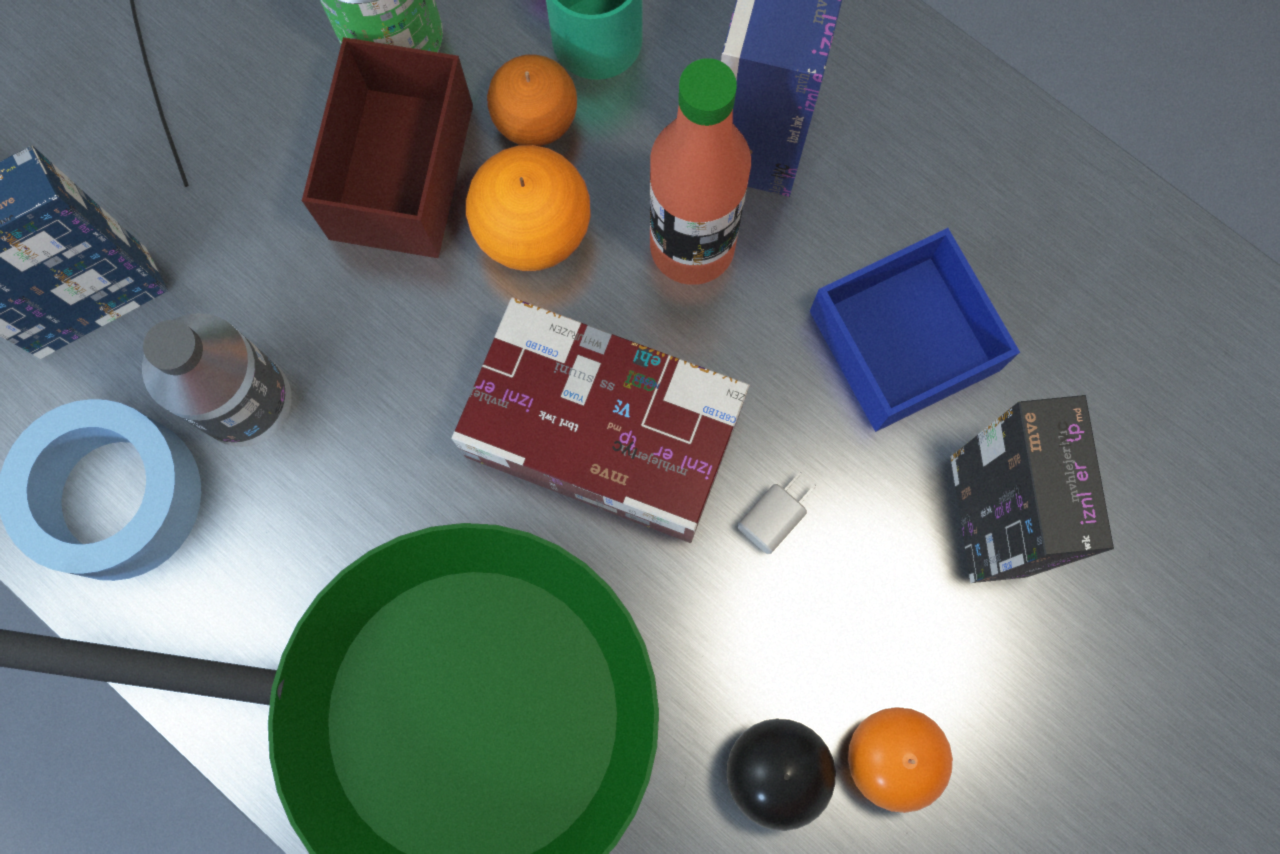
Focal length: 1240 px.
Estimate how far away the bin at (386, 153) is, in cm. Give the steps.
Physical span ≈ 13.6 cm
Endpoints: (366, 245), (411, 48)
Apparent span = sqrt((411 - 366)^2 + (245 - 48)^2) = 202 px
Depth = focal length * physical span / apparent span = 1240 * 13.6 / 202 = 83.5 cm
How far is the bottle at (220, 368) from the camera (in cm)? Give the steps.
Physical span ≈ 6.2 cm
Endpoints: (186, 421), (243, 335)
Apparent span = sqrt((243 - 186)^2 + (421 - 335)^2) = 103 px
Depth = focal length * physical span / apparent span = 1240 * 6.2 / 103 = 74.6 cm
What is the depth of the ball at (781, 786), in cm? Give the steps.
Physical span ≈ 6.5 cm
Endpoints: (781, 718), (781, 830)
Apparent span = 830 - 718 = 112 px
Depth = focal length * physical span / apparent span = 1240 * 6.5 / 112 = 72.0 cm
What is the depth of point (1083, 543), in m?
0.664
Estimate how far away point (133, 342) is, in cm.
85.8
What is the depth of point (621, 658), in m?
0.788
